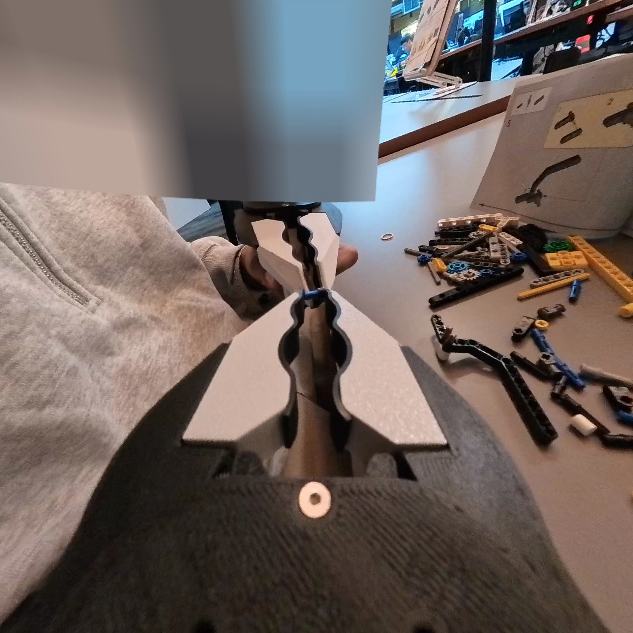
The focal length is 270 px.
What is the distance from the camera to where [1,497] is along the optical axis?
10.9cm

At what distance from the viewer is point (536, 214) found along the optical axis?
0.279 metres

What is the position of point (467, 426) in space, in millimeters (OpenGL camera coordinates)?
(38, -28, -68)

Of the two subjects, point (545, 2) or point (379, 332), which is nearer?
point (379, 332)

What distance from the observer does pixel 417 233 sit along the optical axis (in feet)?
1.183

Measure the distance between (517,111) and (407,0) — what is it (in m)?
6.551

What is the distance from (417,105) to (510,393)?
131.3 cm

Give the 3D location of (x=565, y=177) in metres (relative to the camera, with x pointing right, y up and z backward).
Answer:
(0.234, 0.130, -0.249)

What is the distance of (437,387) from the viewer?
3.07 inches

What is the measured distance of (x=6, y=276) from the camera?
0.128 meters

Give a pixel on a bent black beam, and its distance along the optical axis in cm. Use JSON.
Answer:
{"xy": [507, 373], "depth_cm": 17.1}

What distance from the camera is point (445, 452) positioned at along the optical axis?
2.44 inches

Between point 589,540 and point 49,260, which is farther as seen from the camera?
point 49,260

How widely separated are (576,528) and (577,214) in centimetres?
25.8

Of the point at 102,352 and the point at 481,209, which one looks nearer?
the point at 102,352

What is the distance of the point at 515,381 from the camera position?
0.550ft

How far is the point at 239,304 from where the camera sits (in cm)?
33.3

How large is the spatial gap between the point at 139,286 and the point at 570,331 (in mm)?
327
